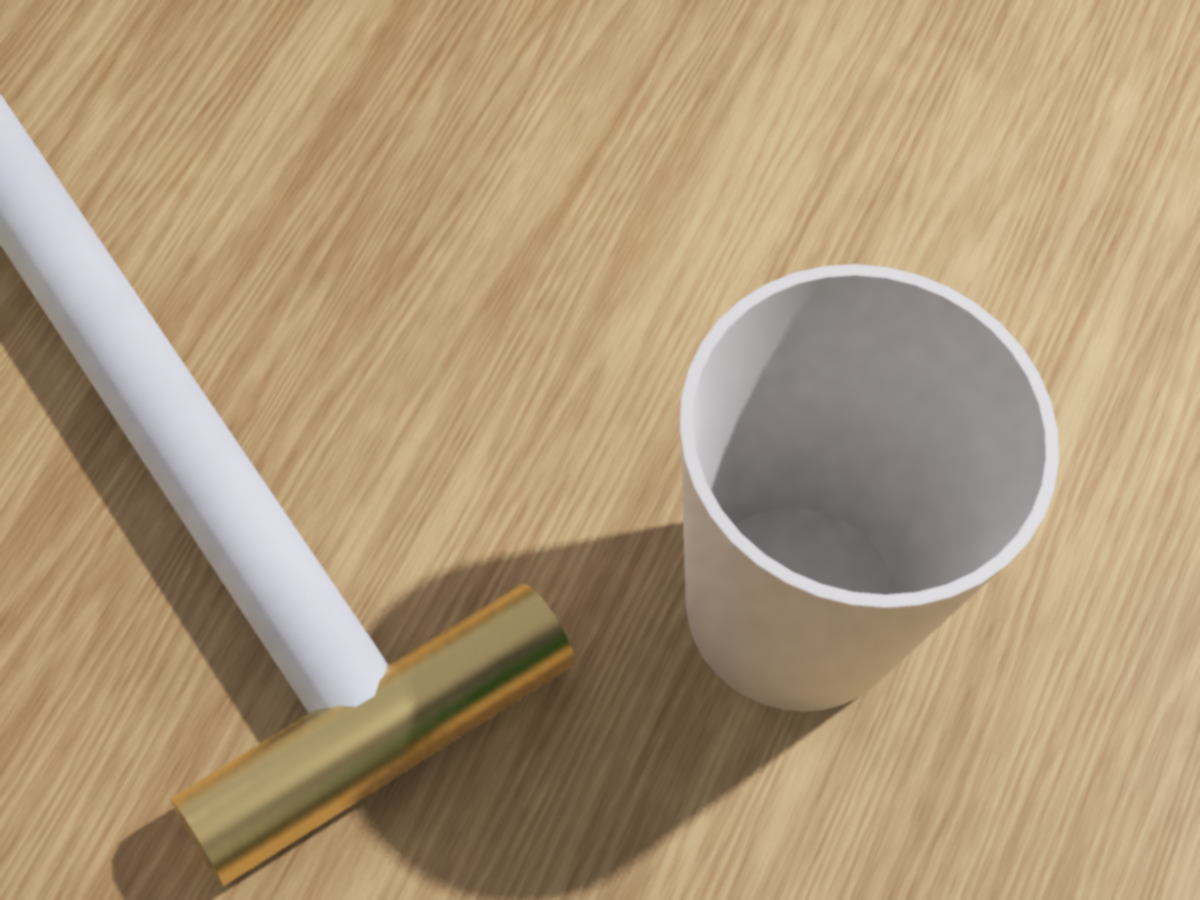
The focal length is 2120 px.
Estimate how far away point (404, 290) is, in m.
0.643
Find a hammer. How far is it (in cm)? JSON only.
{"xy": [262, 562], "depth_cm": 57.4}
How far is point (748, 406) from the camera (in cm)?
55.9
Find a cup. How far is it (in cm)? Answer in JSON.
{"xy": [852, 477], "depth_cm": 59.7}
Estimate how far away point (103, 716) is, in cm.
57.8
